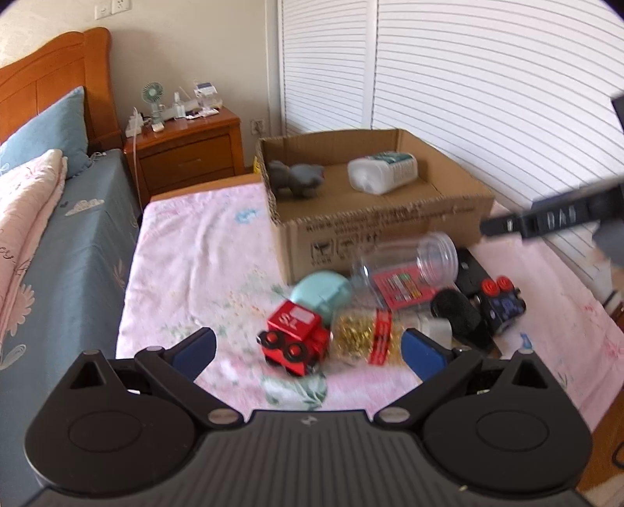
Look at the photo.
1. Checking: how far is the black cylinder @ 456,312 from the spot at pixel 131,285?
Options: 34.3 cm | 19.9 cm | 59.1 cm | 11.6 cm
34.3 cm
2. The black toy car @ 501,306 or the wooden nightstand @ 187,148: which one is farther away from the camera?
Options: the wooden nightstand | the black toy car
the wooden nightstand
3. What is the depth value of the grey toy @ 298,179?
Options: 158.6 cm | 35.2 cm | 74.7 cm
35.2 cm
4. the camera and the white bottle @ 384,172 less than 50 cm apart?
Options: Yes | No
Yes
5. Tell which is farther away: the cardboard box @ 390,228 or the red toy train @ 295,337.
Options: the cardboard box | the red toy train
the cardboard box
